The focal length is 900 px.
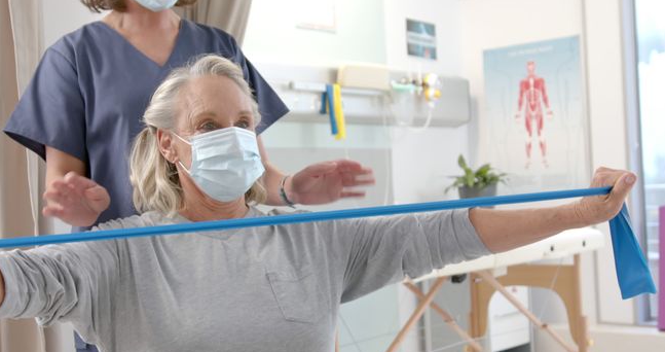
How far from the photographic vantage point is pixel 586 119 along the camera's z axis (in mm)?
4519

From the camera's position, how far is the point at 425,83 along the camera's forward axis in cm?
435

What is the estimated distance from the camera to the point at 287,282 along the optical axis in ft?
4.66

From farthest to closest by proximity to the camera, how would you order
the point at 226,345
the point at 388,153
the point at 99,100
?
the point at 388,153 > the point at 99,100 > the point at 226,345

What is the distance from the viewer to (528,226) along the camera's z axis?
143 centimetres

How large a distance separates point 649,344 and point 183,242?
11.0 feet

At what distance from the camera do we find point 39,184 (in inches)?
95.0

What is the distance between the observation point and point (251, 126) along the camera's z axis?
1588 millimetres

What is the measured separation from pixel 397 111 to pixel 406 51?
15.0 inches

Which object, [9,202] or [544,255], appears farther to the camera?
[544,255]

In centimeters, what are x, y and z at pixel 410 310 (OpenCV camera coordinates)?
(38, 65, 434)

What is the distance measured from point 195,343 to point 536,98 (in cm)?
361

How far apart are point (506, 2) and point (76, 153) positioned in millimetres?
3428

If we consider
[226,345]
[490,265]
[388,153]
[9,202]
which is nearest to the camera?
[226,345]

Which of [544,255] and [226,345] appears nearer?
[226,345]

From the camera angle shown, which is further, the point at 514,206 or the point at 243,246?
the point at 514,206

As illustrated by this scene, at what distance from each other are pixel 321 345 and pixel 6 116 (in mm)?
1287

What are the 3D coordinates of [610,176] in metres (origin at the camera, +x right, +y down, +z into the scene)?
(0.43, 0.00, 1.41)

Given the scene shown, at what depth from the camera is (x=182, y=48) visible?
1847 mm

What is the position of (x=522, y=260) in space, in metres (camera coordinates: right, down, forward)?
(0.75, 0.33, 3.57)

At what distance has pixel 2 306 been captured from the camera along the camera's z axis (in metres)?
1.18

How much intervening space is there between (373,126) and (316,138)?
0.46m

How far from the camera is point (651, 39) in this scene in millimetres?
4531
